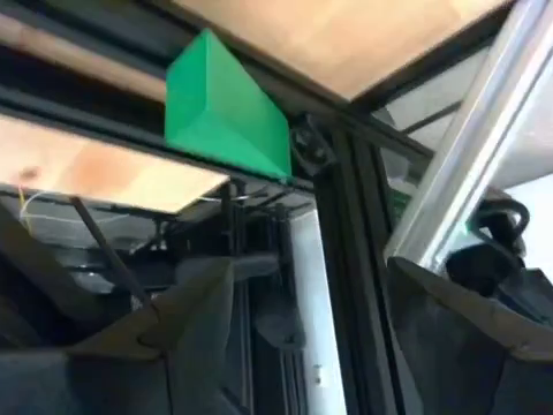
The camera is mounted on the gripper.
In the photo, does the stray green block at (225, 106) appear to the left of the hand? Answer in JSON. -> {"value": true}
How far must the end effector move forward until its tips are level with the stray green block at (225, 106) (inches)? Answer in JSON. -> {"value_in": 1.6}
